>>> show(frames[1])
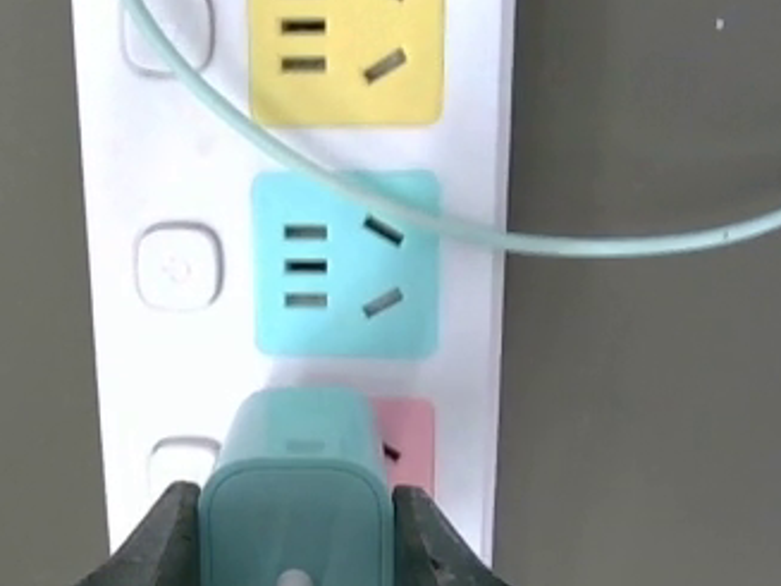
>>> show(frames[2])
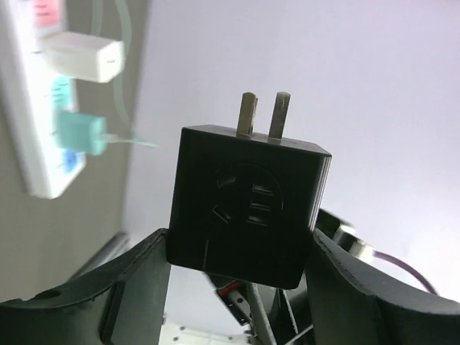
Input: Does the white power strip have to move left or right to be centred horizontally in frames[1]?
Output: right
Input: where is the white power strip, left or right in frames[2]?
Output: left
